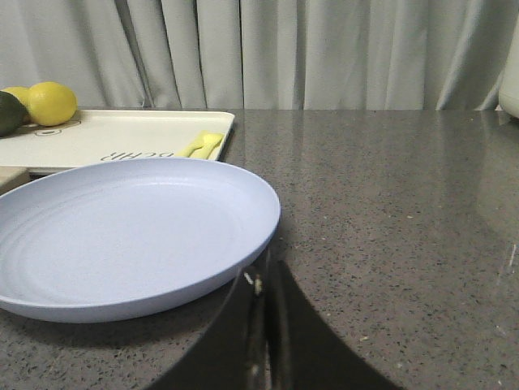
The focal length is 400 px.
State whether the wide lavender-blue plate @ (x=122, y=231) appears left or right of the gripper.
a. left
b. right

a

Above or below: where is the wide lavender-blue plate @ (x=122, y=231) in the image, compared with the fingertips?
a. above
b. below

a

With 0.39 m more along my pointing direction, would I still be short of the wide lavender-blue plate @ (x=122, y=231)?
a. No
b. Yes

a

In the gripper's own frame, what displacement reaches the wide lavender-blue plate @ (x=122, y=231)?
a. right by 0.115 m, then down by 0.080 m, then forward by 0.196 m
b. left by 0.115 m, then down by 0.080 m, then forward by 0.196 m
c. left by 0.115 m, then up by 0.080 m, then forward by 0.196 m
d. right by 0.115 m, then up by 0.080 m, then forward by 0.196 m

b

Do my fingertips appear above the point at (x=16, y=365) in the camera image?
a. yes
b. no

a

